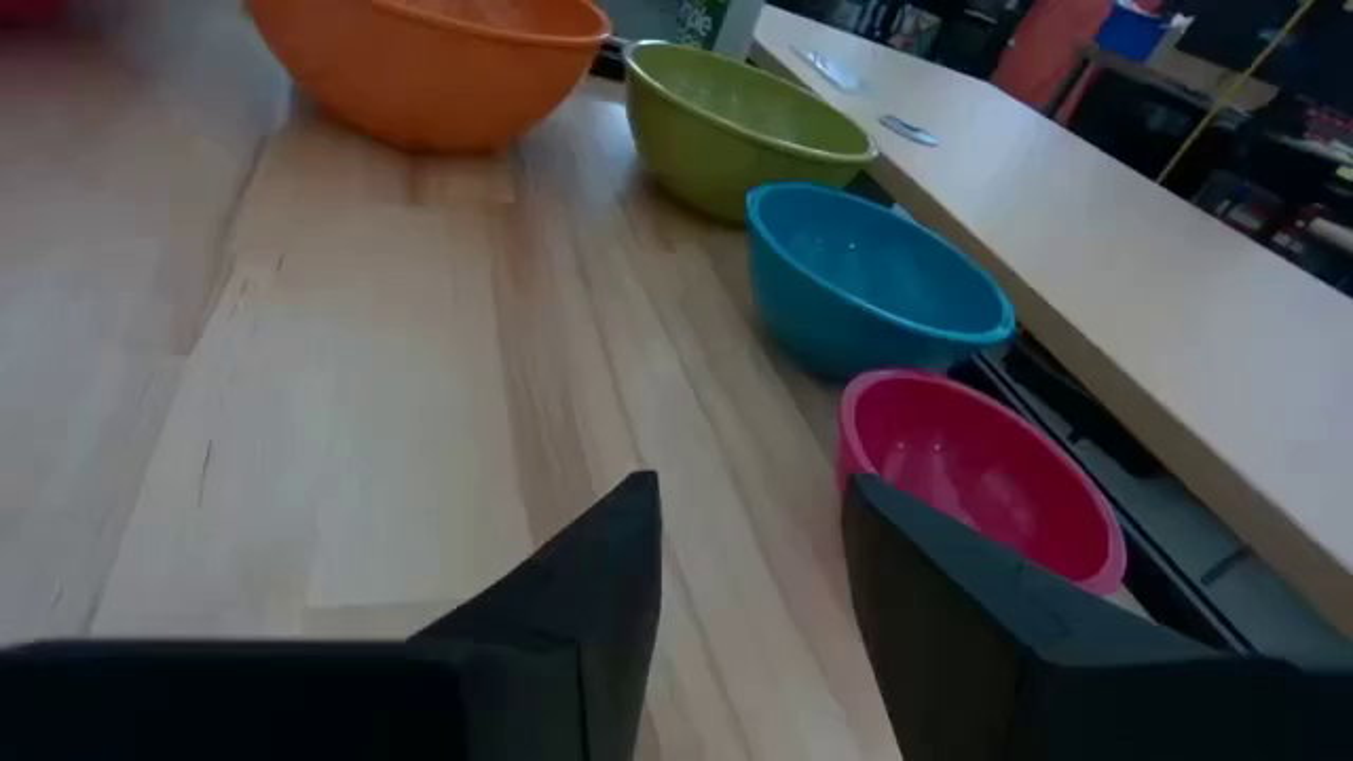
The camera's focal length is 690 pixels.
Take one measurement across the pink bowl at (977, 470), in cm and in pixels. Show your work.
Actual size ≈ 11.2 cm
Edges: (837, 411), (1118, 524)
Size in the image = √((1118 - 837)² + (524 - 411)²) = 303 px
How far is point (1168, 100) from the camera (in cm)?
194.2
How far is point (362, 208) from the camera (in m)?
0.35
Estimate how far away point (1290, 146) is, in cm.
174.8
